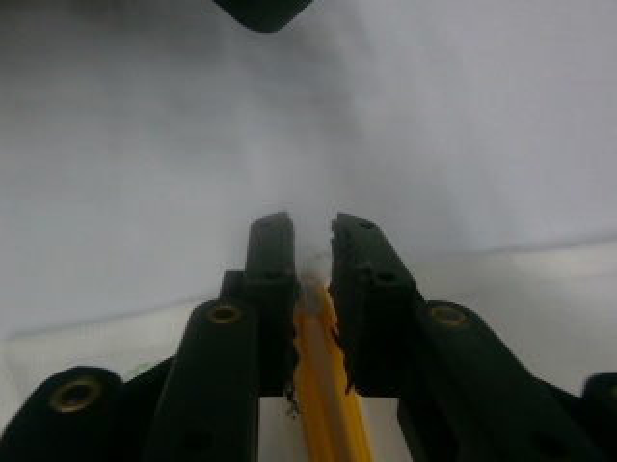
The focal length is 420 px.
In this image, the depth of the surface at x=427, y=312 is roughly 0.07 metres.
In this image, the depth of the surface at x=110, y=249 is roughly 0.13 metres.
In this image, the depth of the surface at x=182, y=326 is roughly 0.12 metres.
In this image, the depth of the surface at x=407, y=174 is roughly 0.15 metres.
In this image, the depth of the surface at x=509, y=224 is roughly 0.15 metres.
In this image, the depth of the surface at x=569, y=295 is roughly 0.14 metres.
